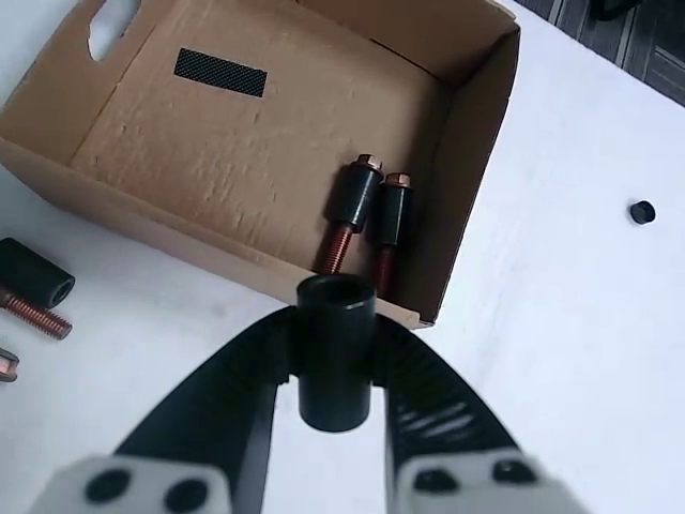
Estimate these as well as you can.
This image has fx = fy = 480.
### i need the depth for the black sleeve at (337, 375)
12.5 centimetres.

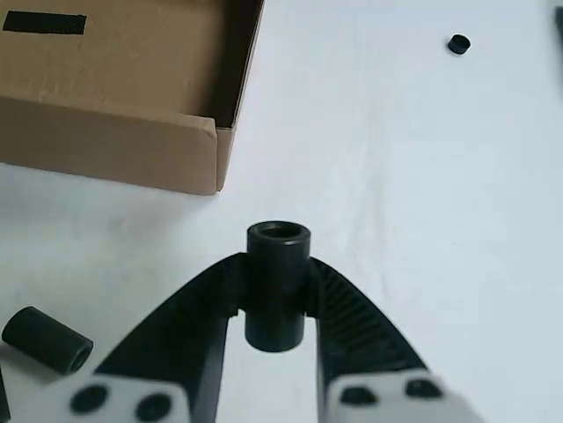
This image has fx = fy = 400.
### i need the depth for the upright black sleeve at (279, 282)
12.6 centimetres.

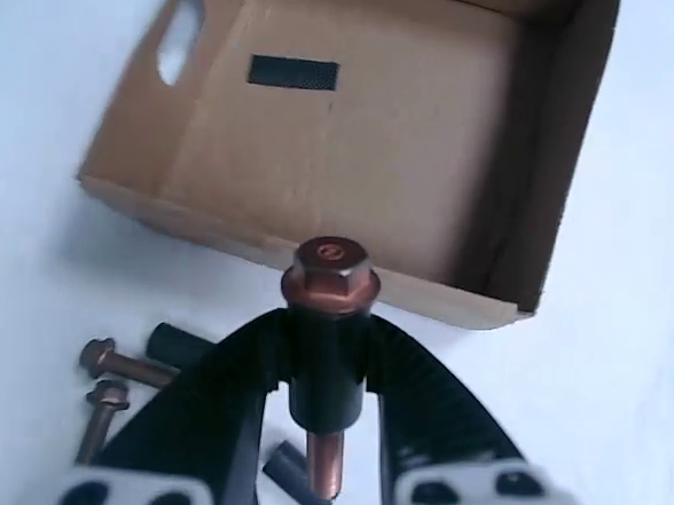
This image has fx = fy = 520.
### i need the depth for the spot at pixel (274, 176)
27.6 centimetres.

